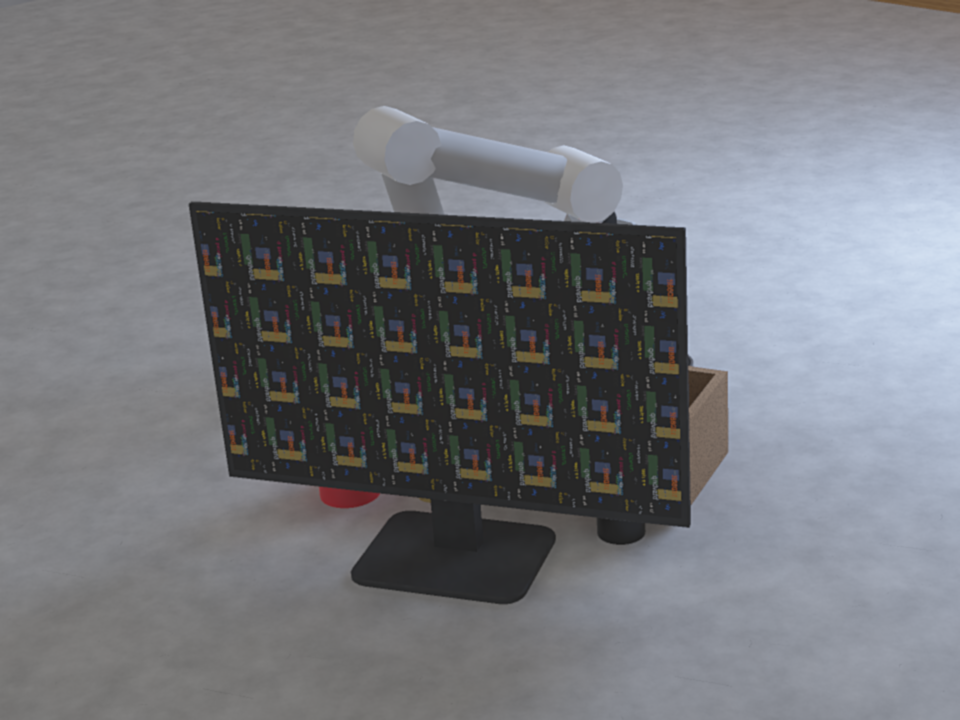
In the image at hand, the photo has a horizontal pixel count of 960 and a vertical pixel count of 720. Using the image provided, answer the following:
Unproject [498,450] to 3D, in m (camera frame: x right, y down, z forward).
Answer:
(0.021, 0.105, 1.936)

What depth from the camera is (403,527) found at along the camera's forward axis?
208.5cm

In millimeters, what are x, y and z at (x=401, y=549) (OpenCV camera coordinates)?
(-96, 232, 2037)

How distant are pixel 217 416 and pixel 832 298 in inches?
39.08

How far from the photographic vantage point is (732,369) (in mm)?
2455

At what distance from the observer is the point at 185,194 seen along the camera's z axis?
336.3 cm

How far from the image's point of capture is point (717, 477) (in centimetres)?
216.6

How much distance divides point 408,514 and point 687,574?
14.65 inches

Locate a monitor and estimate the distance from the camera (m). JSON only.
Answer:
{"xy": [452, 376], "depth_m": 1.914}

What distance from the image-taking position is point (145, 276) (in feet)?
9.719

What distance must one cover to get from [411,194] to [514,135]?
124.1 cm

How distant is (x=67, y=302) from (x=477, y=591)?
123.0cm

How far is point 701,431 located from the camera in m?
2.104

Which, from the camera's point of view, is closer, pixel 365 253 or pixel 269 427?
pixel 365 253

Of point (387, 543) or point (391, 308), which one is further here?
point (387, 543)

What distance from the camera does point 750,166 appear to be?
3.282 meters

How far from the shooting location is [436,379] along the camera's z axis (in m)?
1.923

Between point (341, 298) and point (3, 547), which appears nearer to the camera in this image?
point (341, 298)
